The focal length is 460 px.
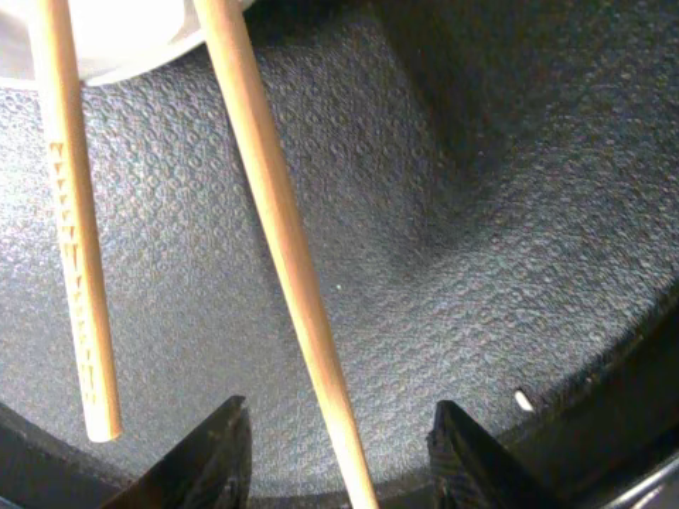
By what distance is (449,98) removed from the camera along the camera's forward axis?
0.11 meters

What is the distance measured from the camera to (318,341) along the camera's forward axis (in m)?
0.09

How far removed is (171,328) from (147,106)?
0.227 feet

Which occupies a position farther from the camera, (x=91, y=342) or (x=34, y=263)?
(x=34, y=263)

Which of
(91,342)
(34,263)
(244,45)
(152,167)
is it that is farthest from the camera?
(34,263)

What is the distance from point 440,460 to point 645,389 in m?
0.06

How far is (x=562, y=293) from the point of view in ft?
0.37

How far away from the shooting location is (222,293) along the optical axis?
0.14 metres

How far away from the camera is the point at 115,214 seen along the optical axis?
0.461 feet

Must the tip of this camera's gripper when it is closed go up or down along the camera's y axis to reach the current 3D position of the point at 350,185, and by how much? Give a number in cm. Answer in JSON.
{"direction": "up", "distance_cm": 5.2}

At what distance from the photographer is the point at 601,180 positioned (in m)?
0.10

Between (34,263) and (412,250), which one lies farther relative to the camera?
(34,263)

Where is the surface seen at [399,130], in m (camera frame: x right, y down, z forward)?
(0.015, -0.030, 0.111)

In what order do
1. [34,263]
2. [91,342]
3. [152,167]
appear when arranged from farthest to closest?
[34,263] > [152,167] > [91,342]

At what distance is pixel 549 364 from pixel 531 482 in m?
0.07

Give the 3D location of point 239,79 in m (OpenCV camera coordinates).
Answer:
(-0.017, -0.030, 0.079)

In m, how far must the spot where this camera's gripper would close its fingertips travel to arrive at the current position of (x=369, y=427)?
0.05

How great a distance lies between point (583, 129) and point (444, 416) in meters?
0.07

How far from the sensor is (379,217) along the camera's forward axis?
11.9 centimetres

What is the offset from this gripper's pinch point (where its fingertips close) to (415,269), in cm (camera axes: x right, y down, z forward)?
(2.0, -3.1, 2.6)

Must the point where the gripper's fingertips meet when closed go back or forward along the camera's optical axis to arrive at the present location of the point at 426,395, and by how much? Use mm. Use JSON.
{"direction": "forward", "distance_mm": 37}

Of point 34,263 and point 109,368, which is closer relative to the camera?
point 109,368

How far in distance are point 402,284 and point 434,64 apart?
0.181 ft

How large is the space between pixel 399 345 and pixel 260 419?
0.185 feet

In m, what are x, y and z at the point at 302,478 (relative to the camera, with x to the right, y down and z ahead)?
(-0.013, 0.076, 0.155)

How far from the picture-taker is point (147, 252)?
14.2 centimetres

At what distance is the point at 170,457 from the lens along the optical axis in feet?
0.22
